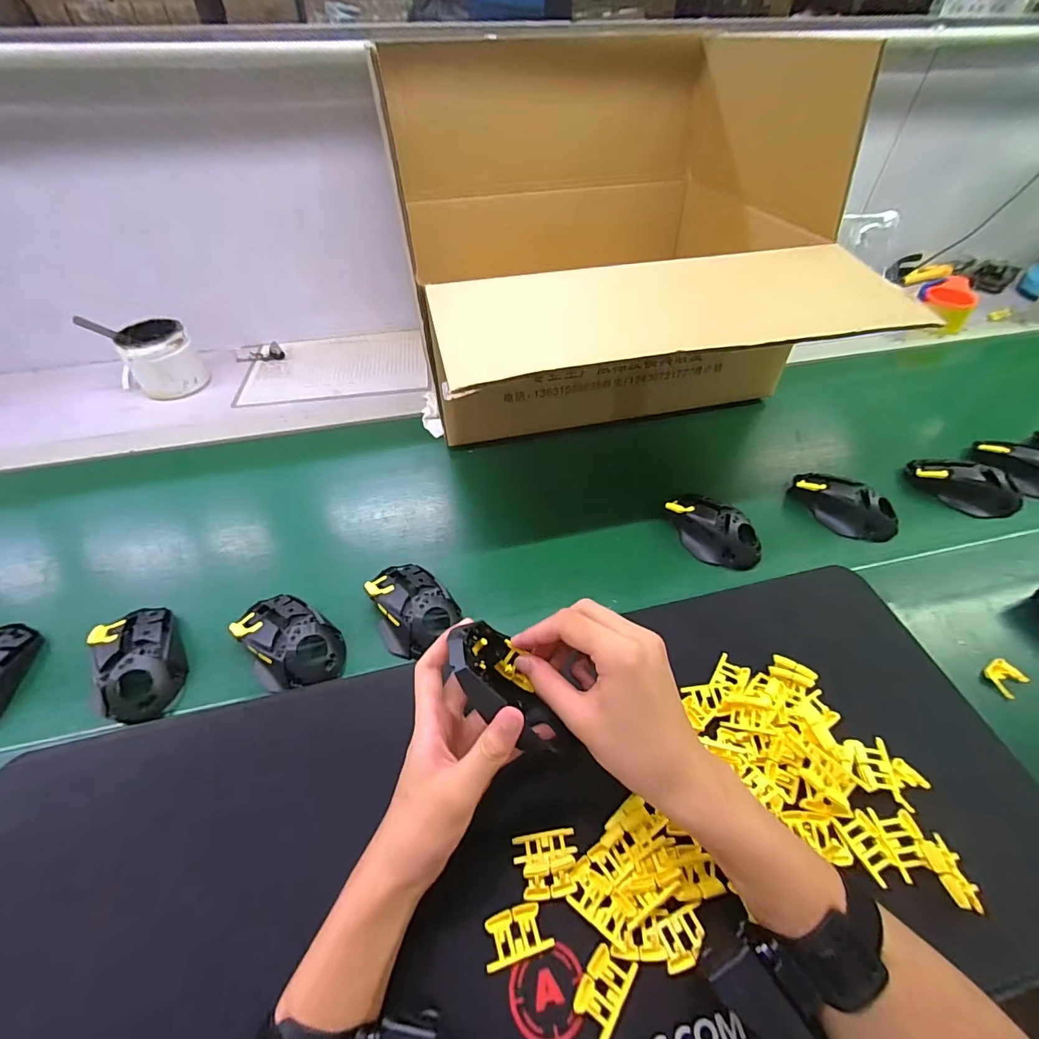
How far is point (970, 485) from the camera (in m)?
0.536
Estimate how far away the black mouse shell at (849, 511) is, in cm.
54.5
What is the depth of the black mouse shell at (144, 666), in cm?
43.2
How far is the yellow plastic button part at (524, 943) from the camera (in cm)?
30.7
